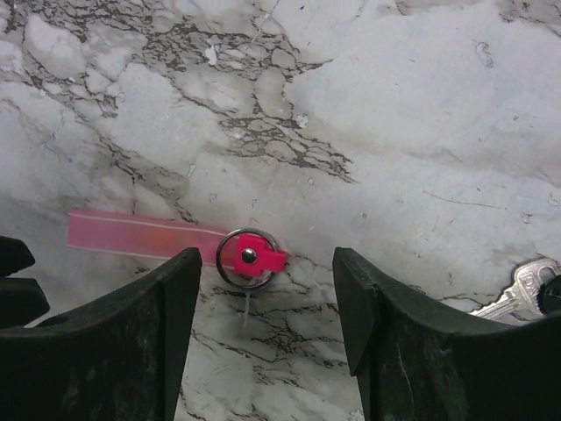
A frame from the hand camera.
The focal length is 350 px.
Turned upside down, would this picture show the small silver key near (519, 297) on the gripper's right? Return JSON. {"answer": "no"}
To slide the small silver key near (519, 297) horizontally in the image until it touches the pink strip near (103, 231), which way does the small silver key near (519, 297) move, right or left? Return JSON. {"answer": "left"}
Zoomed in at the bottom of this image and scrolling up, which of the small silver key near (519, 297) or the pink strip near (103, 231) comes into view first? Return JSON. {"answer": "the small silver key"}
